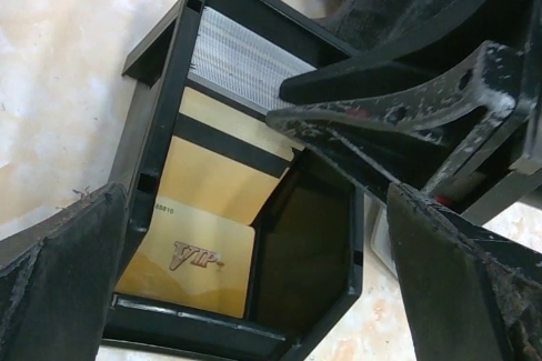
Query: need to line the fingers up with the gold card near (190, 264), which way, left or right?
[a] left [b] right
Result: a
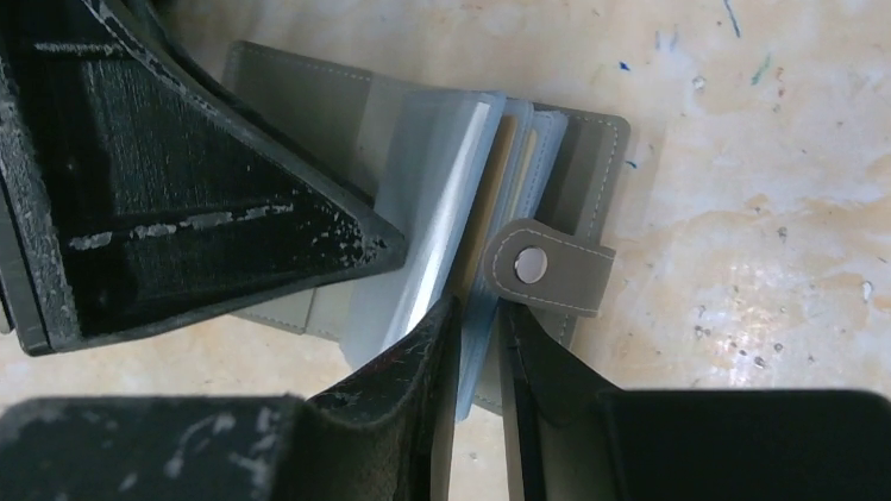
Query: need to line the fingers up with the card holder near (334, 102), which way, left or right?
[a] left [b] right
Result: a
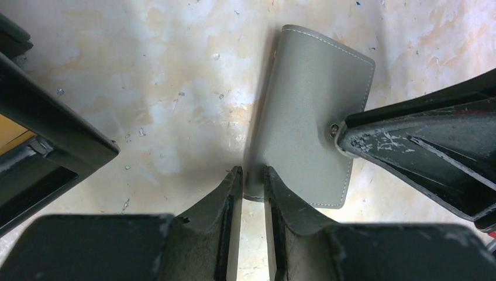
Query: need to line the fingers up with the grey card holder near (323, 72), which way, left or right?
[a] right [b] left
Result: a
